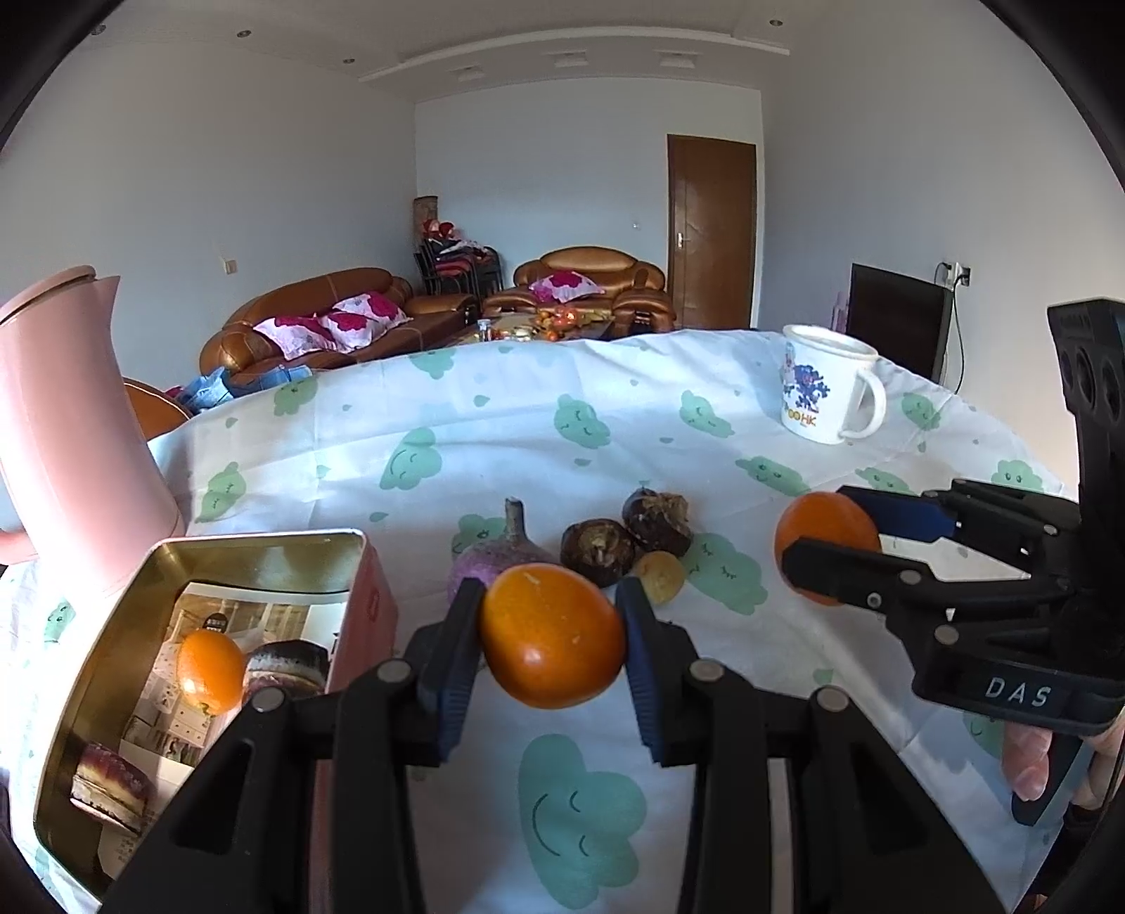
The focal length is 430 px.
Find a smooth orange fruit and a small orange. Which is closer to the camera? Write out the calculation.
Smooth orange fruit: pixel (553, 636), depth ≈ 9.1 cm
Small orange: pixel (209, 661), depth ≈ 12.8 cm
Compare the depths: 9.1 < 12.8
Closer to the camera: smooth orange fruit
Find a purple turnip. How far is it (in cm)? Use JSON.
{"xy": [490, 557], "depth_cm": 17.0}
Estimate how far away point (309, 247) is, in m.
2.525
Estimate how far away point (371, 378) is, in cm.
35.1
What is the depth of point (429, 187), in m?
3.662
